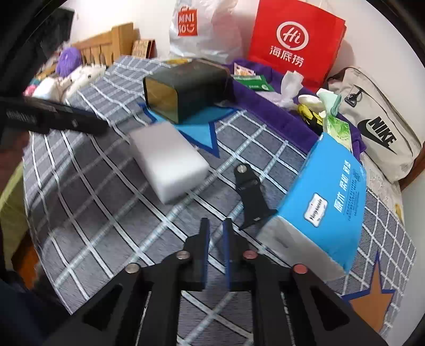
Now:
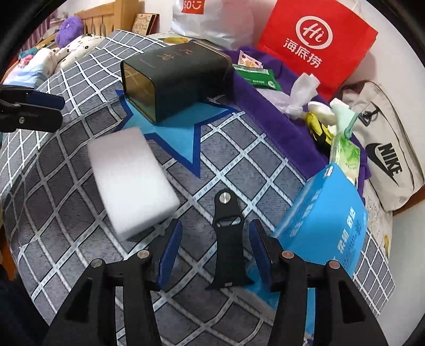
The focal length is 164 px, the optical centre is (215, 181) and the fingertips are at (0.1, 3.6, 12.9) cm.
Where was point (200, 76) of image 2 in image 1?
[207, 85]
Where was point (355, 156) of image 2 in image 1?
[345, 130]
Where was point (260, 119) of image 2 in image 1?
[259, 112]
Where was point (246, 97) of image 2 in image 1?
[245, 98]
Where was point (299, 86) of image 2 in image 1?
[286, 82]
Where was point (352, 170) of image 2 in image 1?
[345, 141]
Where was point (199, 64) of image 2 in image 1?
[206, 76]
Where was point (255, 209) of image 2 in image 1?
[267, 177]
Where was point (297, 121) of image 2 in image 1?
[290, 112]
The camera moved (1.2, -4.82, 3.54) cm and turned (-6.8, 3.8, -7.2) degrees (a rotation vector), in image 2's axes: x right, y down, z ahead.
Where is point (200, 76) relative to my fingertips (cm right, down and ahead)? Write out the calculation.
Match in image 1: (207, 85)
Lens distortion: significant, but it mostly cancels in the depth
Corrected for the turn = (207, 85) rotated by (6.8, -3.8, 7.2) degrees = (209, 55)
Disparity in y = 55 − 76 = -21 px
Pixels from centre = 55 − 181 = -126 px
Depth = (focal length × move down − pixels from centre × move ahead) / disparity = (164 × (-4.82) − (-126) × 3.54) / (-21) = (-790.48 − (-446.04)) / (-21) = -344.44 / (-21) = 16.4 cm
Right of the camera ≈ -1.8 cm
Down from the camera ≈ -12.4 cm
From the fingertips = (right, down, depth) − fingertips = (-1.8, -12.4, 16.4) − (0.1, 3.6, 12.9) = (-1.9, -16.0, 3.5) cm
Would closing now pinch that exact spot? no
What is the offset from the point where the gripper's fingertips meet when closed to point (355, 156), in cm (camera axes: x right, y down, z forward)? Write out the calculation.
Match in image 1: (345, 130)
Lens distortion: too large to triangulate
Depth ≈ 17.5 cm
Right of the camera ≈ 20.7 cm
Down from the camera ≈ -3.6 cm
From the fingertips = (right, down, depth) − fingertips = (20.7, -3.6, 17.5) − (0.1, 3.6, 12.9) = (20.6, -7.2, 4.6) cm
Would closing now pinch that exact spot? no
